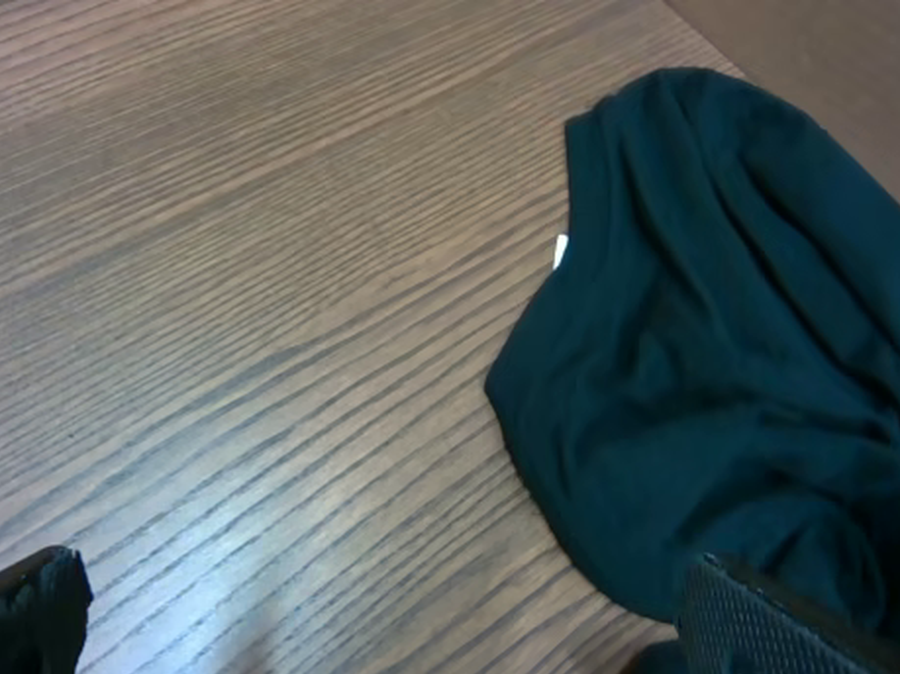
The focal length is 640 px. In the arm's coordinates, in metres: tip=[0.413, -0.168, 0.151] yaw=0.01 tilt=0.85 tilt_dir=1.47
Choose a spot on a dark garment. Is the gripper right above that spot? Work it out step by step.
Dark garment: at (751, 388)
Spot straight below the gripper: (330, 608)
Error right in the picture ≈ 0.177 m
Error up in the picture ≈ 0.088 m
Picture right, in the arm's axes = (cos(yaw), sin(yaw)) = (cos(0.01), sin(0.01)) = (1.000, 0.010)
Picture up, in the arm's axes = (-sin(yaw), cos(yaw)) = (-0.010, 1.000)
Move = error right × picture right + error up × picture up = 0.177 × (1.000, 0.010) + 0.088 × (-0.010, 1.000) = (0.176, 0.090) m
Target = tip + move = (0.413, -0.168) + (0.176, 0.090) = (0.589, -0.078) m
Distance to move = √(0.176² + 0.090²) = 0.198 m
Lined up (within 0.02 m)? 0.198 ≥ 0.02, so no
